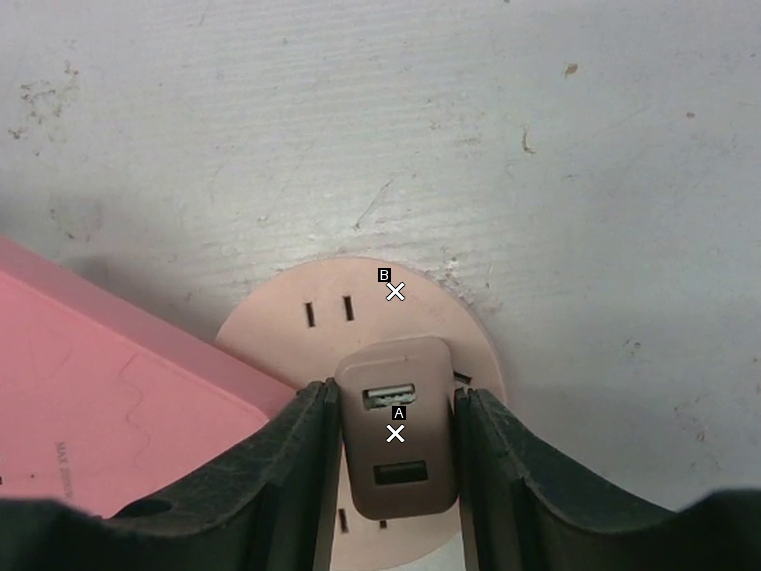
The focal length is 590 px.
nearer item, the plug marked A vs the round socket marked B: the plug
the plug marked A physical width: 1.0 inches
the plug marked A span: 1.7 inches
